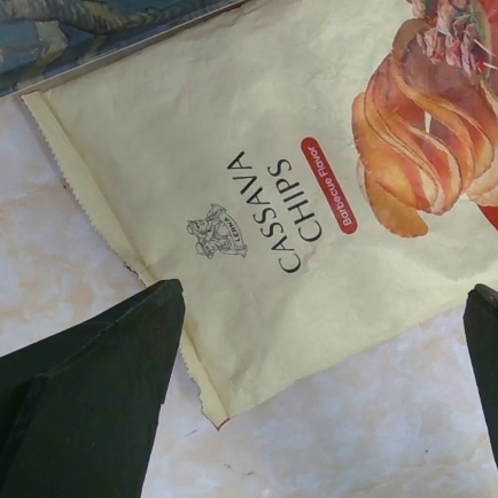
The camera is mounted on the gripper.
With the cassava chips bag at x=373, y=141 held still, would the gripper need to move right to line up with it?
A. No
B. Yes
B

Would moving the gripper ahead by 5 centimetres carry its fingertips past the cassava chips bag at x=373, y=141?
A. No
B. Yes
A

